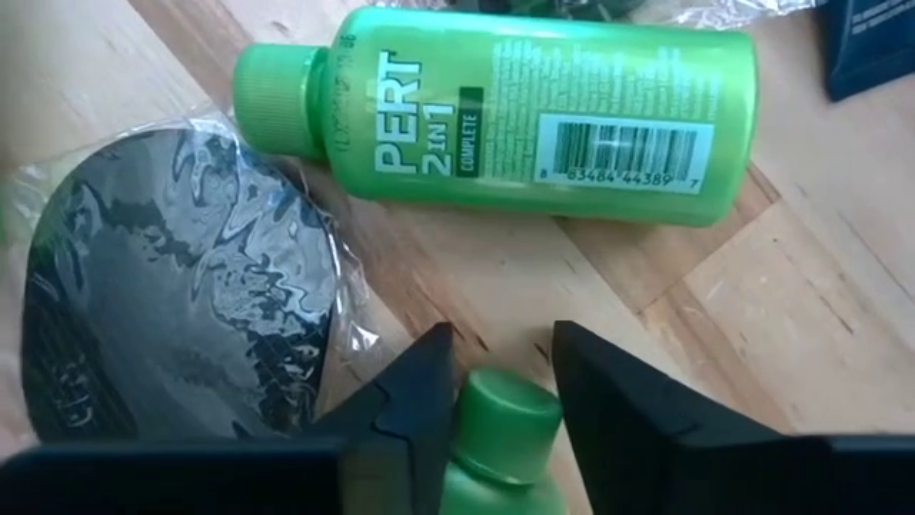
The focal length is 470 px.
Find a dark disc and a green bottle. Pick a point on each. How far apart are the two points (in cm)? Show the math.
Dark disc: at (182, 279), depth ≈ 10.8 cm
Green bottle: at (554, 116), depth ≈ 8.6 cm
Gap in the image plane ≈ 8.9 cm
Depth gap = 10.8 − 8.6 = 2.2 cm
Straight-line distance = √(gap in the image plane² + depth gap²) = √(8.9² + 2.2²) = 9.2 cm
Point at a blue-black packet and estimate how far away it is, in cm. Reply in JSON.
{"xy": [868, 26], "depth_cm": 10.1}
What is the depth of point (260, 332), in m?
0.11
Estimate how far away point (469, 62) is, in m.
0.09
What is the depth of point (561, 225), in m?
0.11
